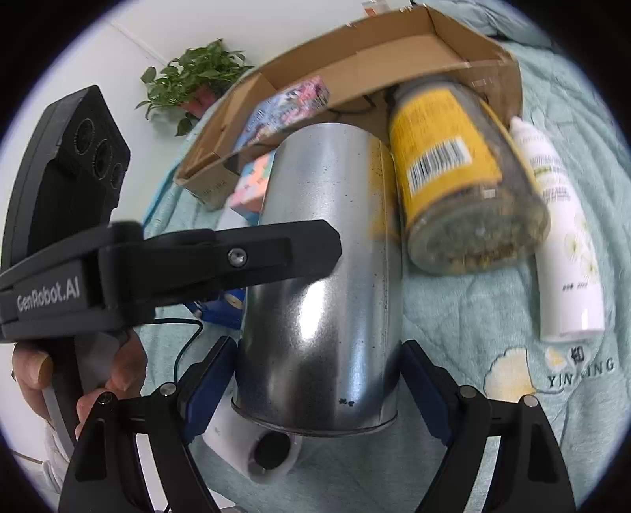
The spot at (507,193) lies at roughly 7.3 cm from the camera.
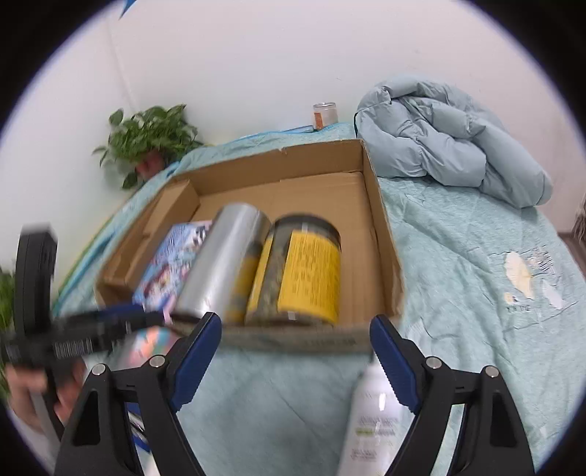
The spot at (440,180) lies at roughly 34.2 cm from the camera.
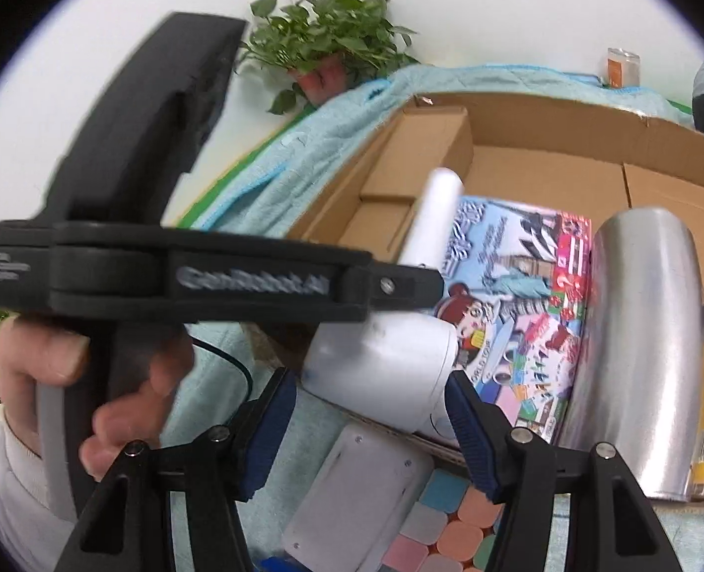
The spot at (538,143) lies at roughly 29.8 cm from the camera.
